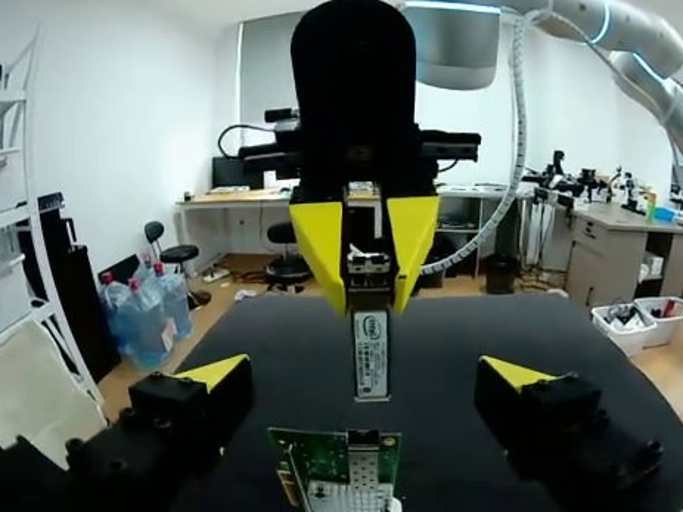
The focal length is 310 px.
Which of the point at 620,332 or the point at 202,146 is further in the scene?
the point at 202,146

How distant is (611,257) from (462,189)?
128.6 centimetres

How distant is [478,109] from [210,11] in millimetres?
2739

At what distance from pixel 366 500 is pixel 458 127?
290.3 centimetres

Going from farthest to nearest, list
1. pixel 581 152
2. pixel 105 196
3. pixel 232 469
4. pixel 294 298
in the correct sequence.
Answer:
1. pixel 581 152
2. pixel 105 196
3. pixel 294 298
4. pixel 232 469

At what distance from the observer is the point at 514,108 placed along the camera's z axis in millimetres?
2343

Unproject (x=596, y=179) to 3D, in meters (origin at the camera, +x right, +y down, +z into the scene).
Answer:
(1.680, -0.501, 1.496)

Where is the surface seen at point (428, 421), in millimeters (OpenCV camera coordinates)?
(94, 185, 301)

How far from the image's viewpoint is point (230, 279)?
2.675m

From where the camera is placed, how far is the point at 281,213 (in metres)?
3.018

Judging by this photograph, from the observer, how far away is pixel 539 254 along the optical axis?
7.054 feet

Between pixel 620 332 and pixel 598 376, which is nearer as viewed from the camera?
pixel 598 376

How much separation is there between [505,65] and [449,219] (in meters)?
1.626

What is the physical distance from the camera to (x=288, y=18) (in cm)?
244.1

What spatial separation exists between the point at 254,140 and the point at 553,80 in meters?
3.082

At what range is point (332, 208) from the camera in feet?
0.505

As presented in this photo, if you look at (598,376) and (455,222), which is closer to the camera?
(598,376)

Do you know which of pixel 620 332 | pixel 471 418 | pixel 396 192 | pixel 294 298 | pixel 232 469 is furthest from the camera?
pixel 620 332

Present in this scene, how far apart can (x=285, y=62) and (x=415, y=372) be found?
310.7 centimetres

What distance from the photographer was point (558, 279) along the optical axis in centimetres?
207.0

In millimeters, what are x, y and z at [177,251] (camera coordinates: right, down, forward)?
(-1231, -26, 2104)

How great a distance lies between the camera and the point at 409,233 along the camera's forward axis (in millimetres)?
136

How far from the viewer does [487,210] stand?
2443mm
